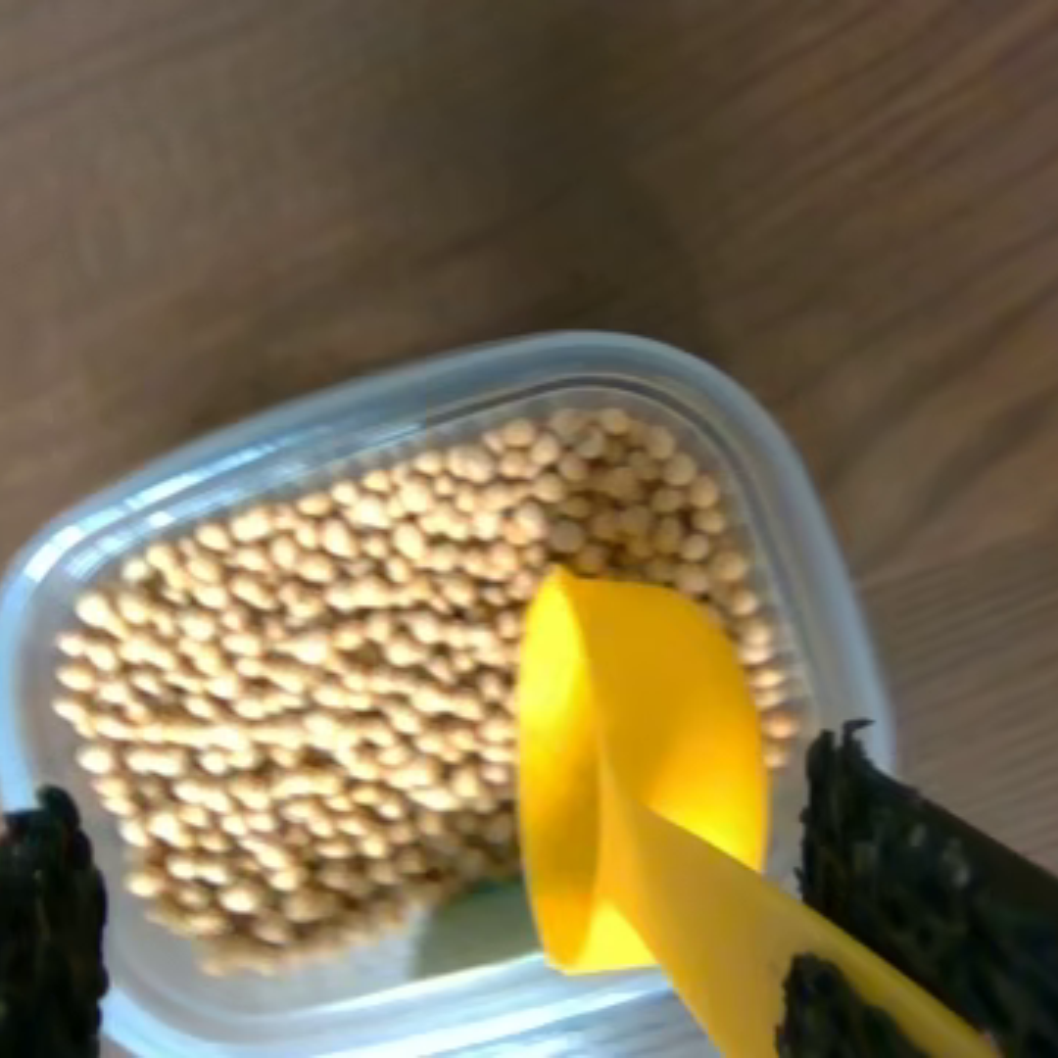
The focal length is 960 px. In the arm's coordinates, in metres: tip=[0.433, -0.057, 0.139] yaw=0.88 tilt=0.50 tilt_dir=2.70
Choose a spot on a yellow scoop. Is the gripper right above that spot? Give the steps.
Yellow scoop: at (639, 718)
Where the gripper would land: (488, 719)
Offset right in the image ≈ 0.026 m
Offset up in the image ≈ 0.007 m
Image right, in the arm's axes = (cos(yaw), sin(yaw)) = (cos(0.88), sin(0.88)) = (0.637, 0.771)
Image up, in the arm's axes = (-sin(yaw), cos(yaw)) = (-0.771, 0.637)
Move = offset right × image right + offset up × image up = 0.026 × (0.637, 0.771) + 0.007 × (-0.771, 0.637) = (0.011, 0.025) m
Target = tip + move = (0.433, -0.057) + (0.011, 0.025) = (0.444, -0.032) m
Distance to move = √(0.011² + 0.025²) = 0.027 m
Lined up (within 0.02 m)? 0.027 ≥ 0.02, so no
